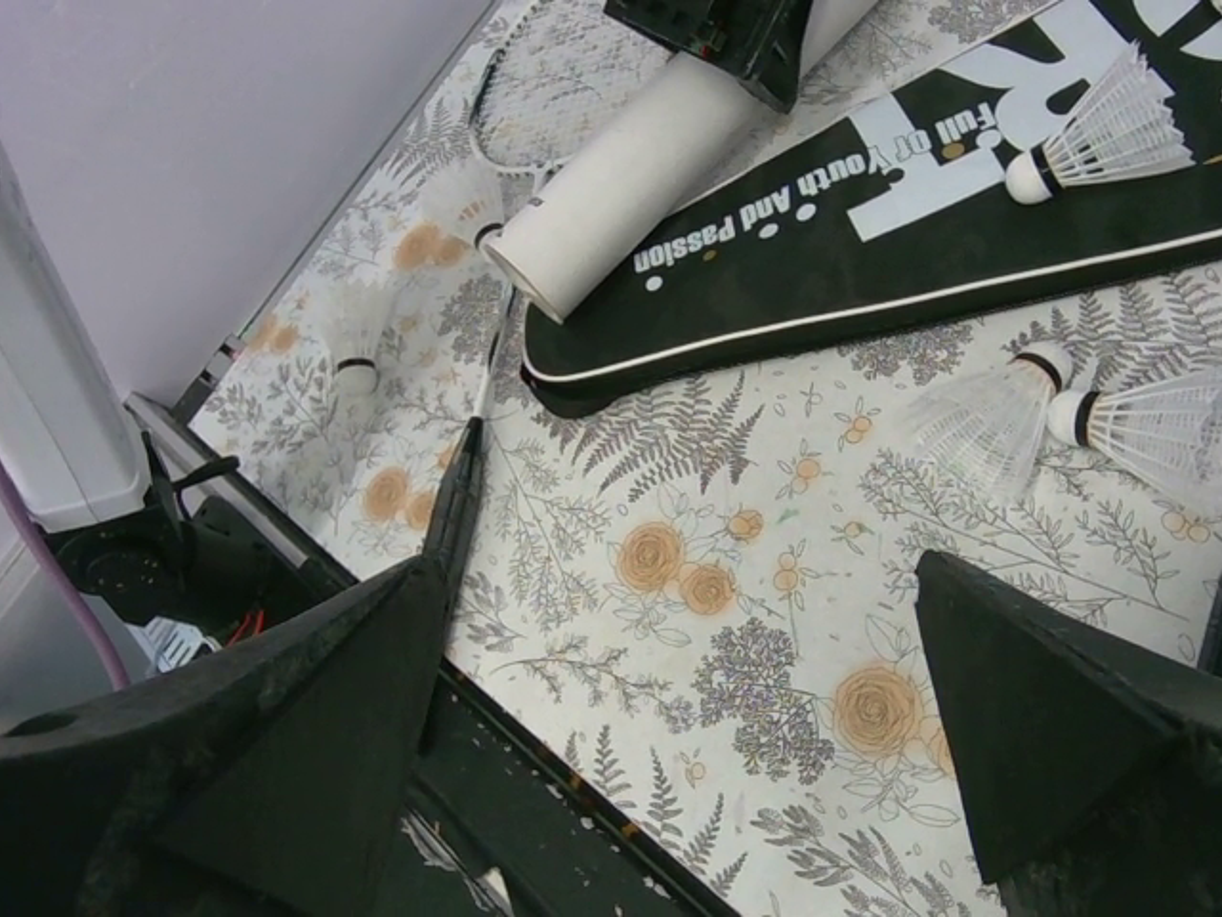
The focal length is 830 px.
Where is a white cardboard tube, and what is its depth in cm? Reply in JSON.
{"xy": [690, 113], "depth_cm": 49.8}
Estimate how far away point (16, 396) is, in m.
0.385
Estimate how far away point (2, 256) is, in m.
0.348
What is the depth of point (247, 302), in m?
0.777
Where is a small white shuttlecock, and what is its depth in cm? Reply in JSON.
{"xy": [982, 415], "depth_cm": 40.5}
